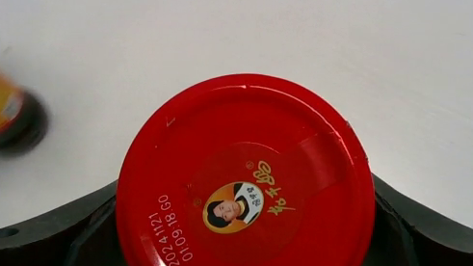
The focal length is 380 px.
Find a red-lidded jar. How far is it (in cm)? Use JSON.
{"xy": [246, 201], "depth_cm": 9.3}
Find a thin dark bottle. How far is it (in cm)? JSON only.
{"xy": [4, 118], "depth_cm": 32.0}
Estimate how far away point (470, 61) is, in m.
0.385
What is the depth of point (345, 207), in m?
0.090
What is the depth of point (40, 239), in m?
0.072
